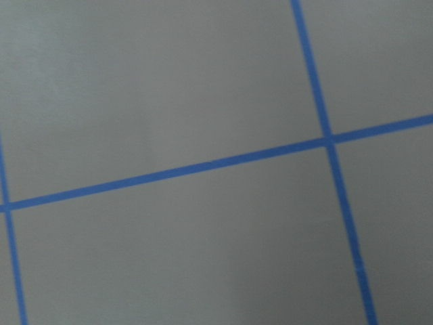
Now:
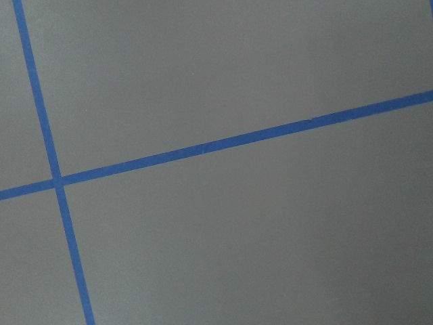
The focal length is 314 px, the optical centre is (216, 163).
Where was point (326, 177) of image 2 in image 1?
[223, 211]
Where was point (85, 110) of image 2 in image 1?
[33, 148]
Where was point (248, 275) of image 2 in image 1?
[157, 295]
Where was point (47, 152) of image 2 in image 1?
[1, 181]
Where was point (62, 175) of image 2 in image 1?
[11, 201]
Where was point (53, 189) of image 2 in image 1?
[3, 213]
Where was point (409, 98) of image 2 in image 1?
[291, 146]
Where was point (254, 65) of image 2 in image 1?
[167, 116]
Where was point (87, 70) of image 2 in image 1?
[37, 116]
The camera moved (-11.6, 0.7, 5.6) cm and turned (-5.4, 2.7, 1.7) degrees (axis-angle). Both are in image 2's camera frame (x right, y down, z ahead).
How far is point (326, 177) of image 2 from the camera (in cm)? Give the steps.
Same point in image 1: (223, 211)
Lens distortion: small
With the camera's turn undone = (223, 211) rotated by (5.4, -2.7, -1.7) degrees = (209, 181)
Shift in x = 209 − 326 = -117 px
Pixels from centre = 209 − 216 = -7 px
Depth = (focal length × move right − pixels from centre × move ahead) / shift = (314 × (-11.6) − (-7) × 5.6) / (-117) = (-3642.4 − (-39.2)) / (-117) = -3603.2 / (-117) = 30.8 cm
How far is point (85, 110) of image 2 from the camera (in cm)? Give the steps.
Same point in image 1: (33, 148)
Lens distortion: small
With the camera's turn undone = (33, 148) rotated by (5.4, -2.7, -1.7) degrees = (10, 123)
Shift in x = 10 − 85 = -75 px
Pixels from centre = 10 − 216 = -206 px
Depth = (focal length × move right − pixels from centre × move ahead) / shift = (314 × (-11.6) − (-206) × 5.6) / (-75) = (-3642.4 − (-1153.6)) / (-75) = -2488.8 / (-75) = 33.2 cm
